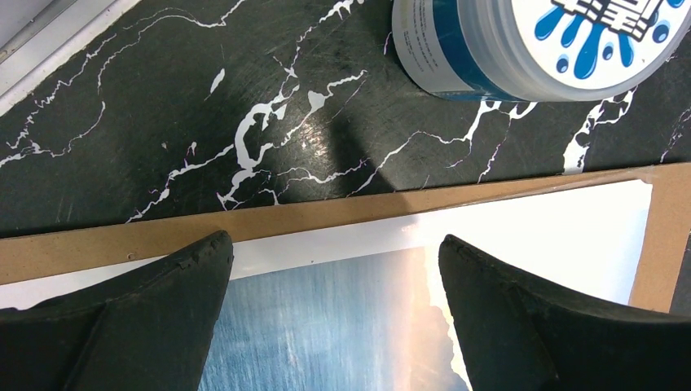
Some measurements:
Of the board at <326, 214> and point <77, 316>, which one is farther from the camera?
the board at <326, 214>
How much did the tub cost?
I can't tell the tub's price from the photo.
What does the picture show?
Two dark gripper fingers reach over a brown board holding a white sheet with a blue and peach wash, on a black surface with white veins, near a tub with a white and blue lid.
